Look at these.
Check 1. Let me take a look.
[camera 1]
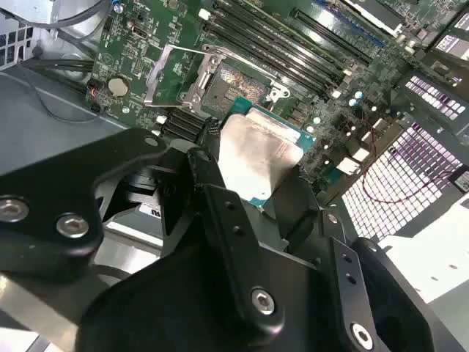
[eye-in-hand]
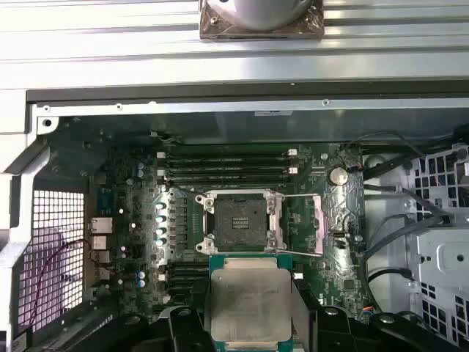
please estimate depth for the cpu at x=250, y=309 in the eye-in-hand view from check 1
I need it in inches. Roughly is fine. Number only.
6
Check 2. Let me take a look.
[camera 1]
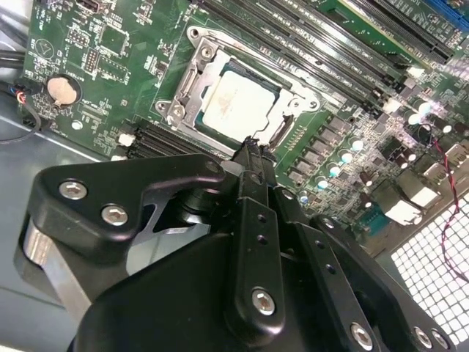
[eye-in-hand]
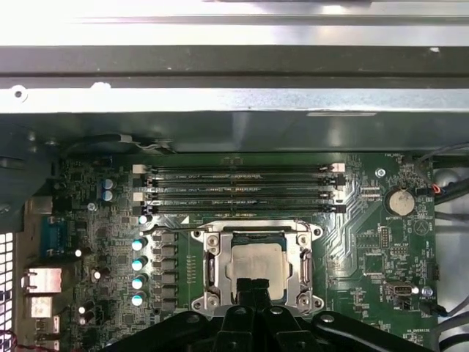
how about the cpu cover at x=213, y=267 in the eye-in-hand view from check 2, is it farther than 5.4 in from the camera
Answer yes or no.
yes
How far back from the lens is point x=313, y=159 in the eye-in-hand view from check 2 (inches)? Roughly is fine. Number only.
9
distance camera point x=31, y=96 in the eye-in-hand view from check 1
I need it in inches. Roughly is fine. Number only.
8
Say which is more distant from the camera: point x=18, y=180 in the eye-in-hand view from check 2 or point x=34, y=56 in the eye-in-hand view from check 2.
point x=18, y=180 in the eye-in-hand view from check 2
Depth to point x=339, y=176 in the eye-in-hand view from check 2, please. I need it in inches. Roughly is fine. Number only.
9
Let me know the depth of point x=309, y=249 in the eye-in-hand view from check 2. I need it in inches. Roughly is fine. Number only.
9
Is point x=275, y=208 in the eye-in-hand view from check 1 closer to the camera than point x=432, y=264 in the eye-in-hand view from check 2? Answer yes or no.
no
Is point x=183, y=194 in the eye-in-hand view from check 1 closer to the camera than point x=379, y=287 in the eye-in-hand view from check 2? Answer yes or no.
no
